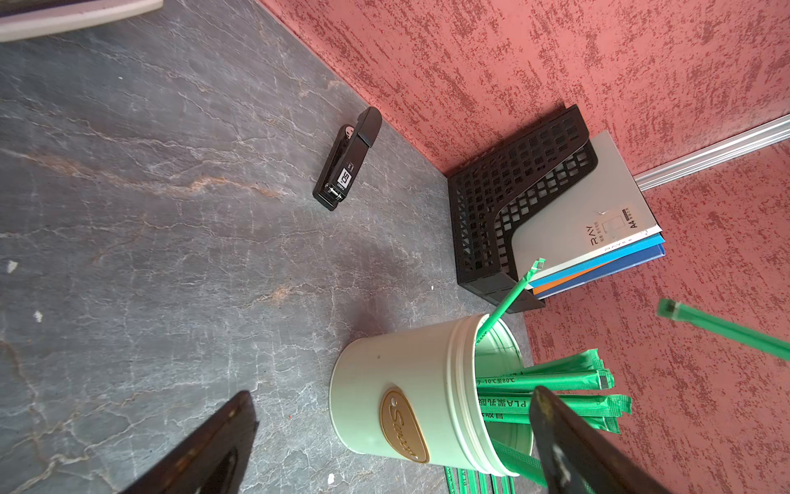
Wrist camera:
Compute the x-y correction (tool frame, no approach) needed to point the gripper at the black stapler.
=> 0.046 metres to the left and 0.041 metres up.
Current distance from fingertips to the straw @ <508, 301>?
=> It measures 0.157 metres.
Which way and how far, on each of its three axes, should the hand travel to reach the brown oval badge?
=> The brown oval badge is 0.008 metres to the right, 0.127 metres down and 0.067 metres forward.
Forward gap along the approach axis between gripper tips and the black stapler?
=> The black stapler: 0.308 metres.
